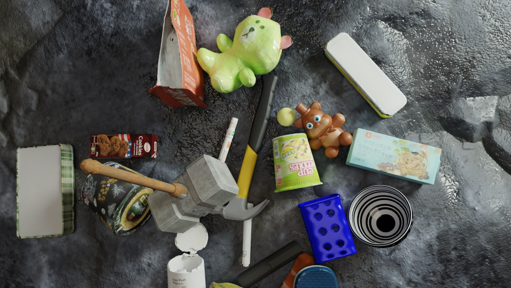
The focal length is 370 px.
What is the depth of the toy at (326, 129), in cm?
75.7
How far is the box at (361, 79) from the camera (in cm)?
78.3
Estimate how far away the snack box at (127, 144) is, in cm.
81.8
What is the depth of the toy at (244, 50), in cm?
78.5
